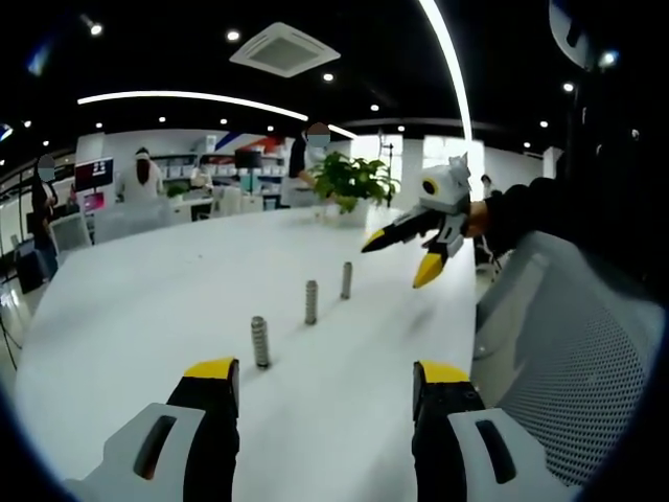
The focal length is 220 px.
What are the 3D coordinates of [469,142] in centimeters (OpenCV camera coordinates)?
(282.9, -236.8, 344.9)

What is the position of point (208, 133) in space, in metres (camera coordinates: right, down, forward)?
(-2.665, -2.683, 3.667)

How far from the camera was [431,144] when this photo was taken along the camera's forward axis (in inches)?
157.45

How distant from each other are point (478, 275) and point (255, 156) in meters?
4.040

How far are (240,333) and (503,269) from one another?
0.433 metres

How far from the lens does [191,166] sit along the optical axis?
3.561m

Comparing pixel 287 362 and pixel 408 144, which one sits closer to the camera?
pixel 287 362

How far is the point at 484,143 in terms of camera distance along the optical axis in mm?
3268

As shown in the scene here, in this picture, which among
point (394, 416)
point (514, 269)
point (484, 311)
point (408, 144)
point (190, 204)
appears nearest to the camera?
point (394, 416)

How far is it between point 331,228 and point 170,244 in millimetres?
627

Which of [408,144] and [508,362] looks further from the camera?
[408,144]

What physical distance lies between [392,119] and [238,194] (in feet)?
11.292

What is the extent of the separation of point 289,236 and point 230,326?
50.6 cm

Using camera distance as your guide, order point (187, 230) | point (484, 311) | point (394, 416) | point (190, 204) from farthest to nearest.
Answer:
point (190, 204) > point (187, 230) > point (484, 311) > point (394, 416)

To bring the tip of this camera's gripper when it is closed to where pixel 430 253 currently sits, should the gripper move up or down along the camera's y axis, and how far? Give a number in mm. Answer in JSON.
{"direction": "up", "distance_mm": 64}

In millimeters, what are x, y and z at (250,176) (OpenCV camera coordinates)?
(-1454, -1450, 3553)

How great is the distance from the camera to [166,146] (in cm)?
311.1

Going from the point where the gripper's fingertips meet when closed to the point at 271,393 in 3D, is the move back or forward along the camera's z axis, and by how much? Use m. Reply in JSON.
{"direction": "forward", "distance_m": 0.050}

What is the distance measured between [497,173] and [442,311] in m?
4.609

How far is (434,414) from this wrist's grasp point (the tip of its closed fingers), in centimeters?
6.6

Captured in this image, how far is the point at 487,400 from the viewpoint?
0.150 meters

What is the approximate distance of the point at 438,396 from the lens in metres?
0.068

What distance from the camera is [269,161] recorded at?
4800 mm

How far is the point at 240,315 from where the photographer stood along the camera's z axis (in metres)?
0.281

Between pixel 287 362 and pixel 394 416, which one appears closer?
pixel 394 416

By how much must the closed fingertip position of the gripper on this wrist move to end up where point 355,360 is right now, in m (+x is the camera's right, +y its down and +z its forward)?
(0.022, 0.051, 0.102)

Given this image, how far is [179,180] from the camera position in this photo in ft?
11.315
